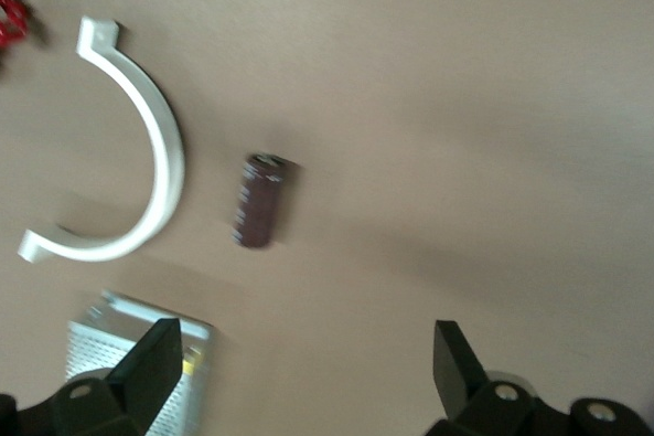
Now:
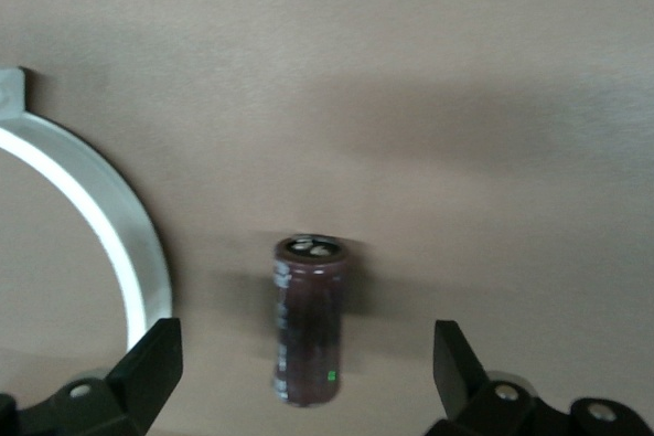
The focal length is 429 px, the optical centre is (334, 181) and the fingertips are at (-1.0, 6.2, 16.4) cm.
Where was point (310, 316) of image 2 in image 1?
[259, 198]
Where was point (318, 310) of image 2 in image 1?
[264, 196]
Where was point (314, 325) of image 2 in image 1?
[261, 202]
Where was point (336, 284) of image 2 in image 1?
[278, 183]
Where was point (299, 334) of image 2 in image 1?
[251, 206]
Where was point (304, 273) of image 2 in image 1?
[261, 173]
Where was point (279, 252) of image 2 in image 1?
[249, 159]
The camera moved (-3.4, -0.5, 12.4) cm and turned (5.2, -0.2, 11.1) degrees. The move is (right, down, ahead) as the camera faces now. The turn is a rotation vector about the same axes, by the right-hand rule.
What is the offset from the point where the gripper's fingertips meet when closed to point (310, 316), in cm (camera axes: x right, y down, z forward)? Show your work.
In image 1: (259, 198)
Lens distortion: small
With the camera's turn undone = (259, 198) rotated by (-5.2, 0.2, -11.1) degrees = (268, 251)
Parallax in y = 251 - 316 = -65 px
Pixels from centre = 251 - 181 = 70 px
Depth = (focal length × move down - pixels from centre × move ahead) / parallax = (429 × (-0.5) - 70 × 12.4) / (-65) = (-214.5 - 868) / (-65) = -1082.5 / (-65) = 16.7 cm
Right of the camera = (x - centre x) × depth / focal length = (310 - 334) × 16.7 / 429 = -0.9 cm
Down from the camera = (y - centre y) × depth / focal length = (316 - 181) × 16.7 / 429 = 5.3 cm
Offset = (right, down, depth) - fingertips = (-0.9, 5.3, 16.7) - (-1.0, 6.2, 16.4) = (0.1, -0.9, 0.3) cm
Is that point where the fingertips would close? yes
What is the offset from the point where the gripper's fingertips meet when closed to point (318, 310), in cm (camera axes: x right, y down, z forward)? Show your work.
In image 1: (264, 196)
Lens distortion: small
With the camera's turn undone = (264, 196) rotated by (-5.2, 0.2, -11.1) degrees = (273, 248)
Parallax in y = 248 - 310 = -62 px
Pixels from centre = 248 - 181 = 67 px
Depth = (focal length × move down - pixels from centre × move ahead) / parallax = (429 × (-0.5) - 67 × 12.4) / (-62) = (-214.5 - 830.8) / (-62) = -1045.3 / (-62) = 16.9 cm
Right of the camera = (x - centre x) × depth / focal length = (318 - 334) × 16.9 / 429 = -0.6 cm
Down from the camera = (y - centre y) × depth / focal length = (310 - 181) × 16.9 / 429 = 5.1 cm
Offset = (right, down, depth) - fingertips = (-0.6, 5.1, 16.9) - (-1.0, 6.2, 16.4) = (0.4, -1.1, 0.5) cm
Is that point where the fingertips would close? maybe
